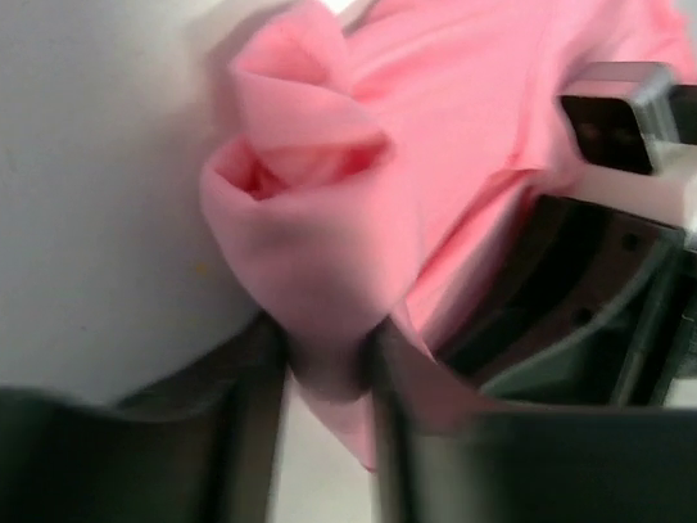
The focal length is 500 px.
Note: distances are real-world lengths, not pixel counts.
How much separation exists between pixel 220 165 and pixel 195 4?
1.35 inches

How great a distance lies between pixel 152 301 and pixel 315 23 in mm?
77

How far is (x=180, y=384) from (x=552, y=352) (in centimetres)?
15.1

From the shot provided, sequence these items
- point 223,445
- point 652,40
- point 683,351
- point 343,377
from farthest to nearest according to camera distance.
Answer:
1. point 652,40
2. point 683,351
3. point 343,377
4. point 223,445

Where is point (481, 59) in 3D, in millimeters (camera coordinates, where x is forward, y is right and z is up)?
(180, 48, 73)

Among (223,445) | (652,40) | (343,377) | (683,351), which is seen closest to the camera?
(223,445)

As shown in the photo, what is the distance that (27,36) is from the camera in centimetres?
8.5

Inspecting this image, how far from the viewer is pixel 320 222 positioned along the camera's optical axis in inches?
4.61

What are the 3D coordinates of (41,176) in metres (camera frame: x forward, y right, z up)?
(0.094, -0.058, 0.016)

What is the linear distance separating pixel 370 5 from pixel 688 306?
16.1 cm

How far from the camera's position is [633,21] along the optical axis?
251 millimetres

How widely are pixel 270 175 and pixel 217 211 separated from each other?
0.054 ft

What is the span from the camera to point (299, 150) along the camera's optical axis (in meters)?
0.122

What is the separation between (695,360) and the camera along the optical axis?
22.1 centimetres

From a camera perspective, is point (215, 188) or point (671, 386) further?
point (671, 386)

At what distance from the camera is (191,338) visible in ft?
0.435

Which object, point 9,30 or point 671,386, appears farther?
point 671,386

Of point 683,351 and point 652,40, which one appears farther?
point 652,40

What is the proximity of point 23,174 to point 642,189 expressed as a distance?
21.2cm

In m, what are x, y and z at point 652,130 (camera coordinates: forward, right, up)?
(0.190, 0.117, 0.050)

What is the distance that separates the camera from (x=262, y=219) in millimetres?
116

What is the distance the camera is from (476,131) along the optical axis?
19.2 cm

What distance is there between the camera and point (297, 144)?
4.77 inches
